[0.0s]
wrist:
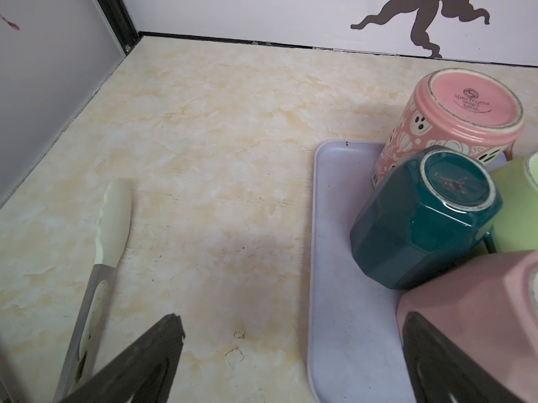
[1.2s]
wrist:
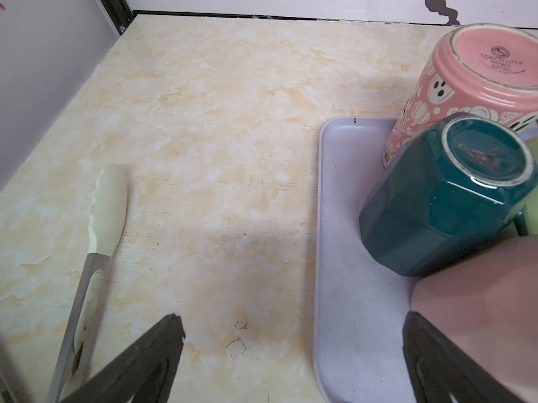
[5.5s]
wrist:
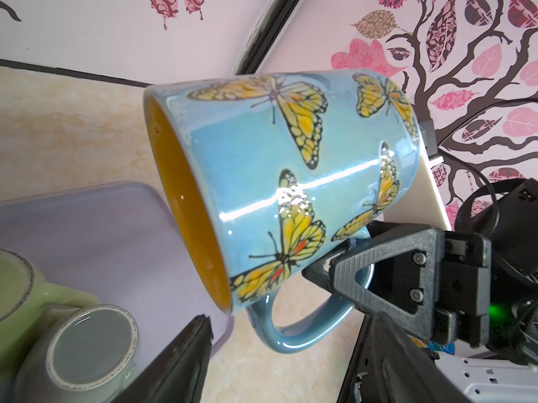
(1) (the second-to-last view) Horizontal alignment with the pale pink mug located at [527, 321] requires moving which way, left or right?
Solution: right
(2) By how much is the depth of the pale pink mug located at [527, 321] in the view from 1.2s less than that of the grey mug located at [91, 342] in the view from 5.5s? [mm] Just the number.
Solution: 67
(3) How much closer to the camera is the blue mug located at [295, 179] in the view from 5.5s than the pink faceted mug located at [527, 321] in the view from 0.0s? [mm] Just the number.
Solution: 31
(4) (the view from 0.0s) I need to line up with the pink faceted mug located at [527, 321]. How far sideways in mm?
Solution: right 114
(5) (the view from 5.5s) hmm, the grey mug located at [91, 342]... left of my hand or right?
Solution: left
